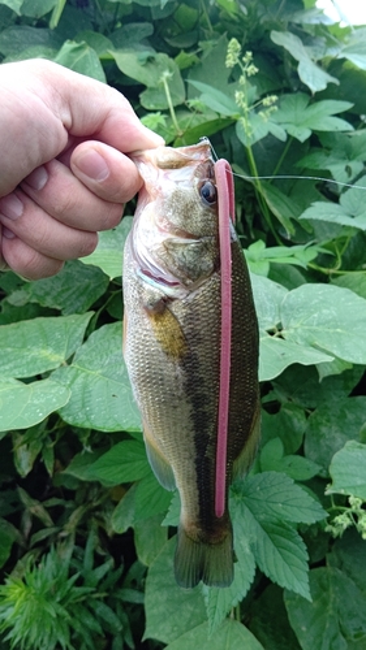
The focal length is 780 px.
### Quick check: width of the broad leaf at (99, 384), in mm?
~67 mm

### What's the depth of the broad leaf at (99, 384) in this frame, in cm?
~51.8 cm

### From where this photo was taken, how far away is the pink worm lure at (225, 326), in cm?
~37.8 cm

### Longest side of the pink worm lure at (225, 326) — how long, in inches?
~7.1 in

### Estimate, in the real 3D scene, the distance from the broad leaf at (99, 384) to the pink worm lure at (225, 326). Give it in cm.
~16.4 cm

